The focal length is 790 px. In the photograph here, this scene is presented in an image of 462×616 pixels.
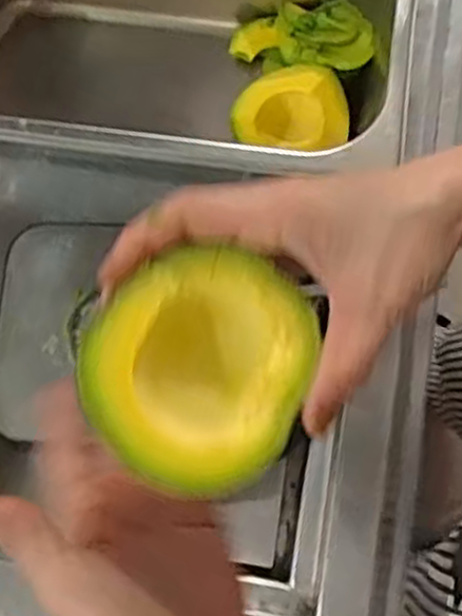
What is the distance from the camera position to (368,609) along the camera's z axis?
1.520 feet

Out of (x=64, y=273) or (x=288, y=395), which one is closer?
(x=288, y=395)

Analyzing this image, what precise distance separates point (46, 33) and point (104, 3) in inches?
2.03

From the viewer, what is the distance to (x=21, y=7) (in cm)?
55.5

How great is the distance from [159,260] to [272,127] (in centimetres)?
24.6

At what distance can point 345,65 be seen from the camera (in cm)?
50.3

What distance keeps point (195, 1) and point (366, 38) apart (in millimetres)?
131

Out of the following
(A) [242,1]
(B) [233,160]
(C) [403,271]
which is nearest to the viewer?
(C) [403,271]

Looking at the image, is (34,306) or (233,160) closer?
(233,160)

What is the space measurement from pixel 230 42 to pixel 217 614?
38.2cm

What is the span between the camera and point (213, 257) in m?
0.303

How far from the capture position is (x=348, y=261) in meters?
0.292

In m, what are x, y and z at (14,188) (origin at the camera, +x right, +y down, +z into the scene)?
(-0.153, -0.085, 0.555)

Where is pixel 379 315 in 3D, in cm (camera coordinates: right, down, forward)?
(5.4, 0.3, 29.0)

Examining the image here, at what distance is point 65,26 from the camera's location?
0.569 m

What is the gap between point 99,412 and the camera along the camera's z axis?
0.293 meters

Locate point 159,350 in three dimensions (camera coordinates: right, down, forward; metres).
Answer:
(-0.027, 0.016, 0.310)

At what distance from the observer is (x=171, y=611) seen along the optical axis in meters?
0.309

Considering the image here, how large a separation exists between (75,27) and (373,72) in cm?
22.7

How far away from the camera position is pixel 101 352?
0.299 meters

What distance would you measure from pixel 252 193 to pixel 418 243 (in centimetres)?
6.4

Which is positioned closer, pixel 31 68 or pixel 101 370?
pixel 101 370

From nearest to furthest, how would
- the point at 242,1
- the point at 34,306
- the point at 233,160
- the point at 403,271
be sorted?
the point at 403,271
the point at 233,160
the point at 34,306
the point at 242,1
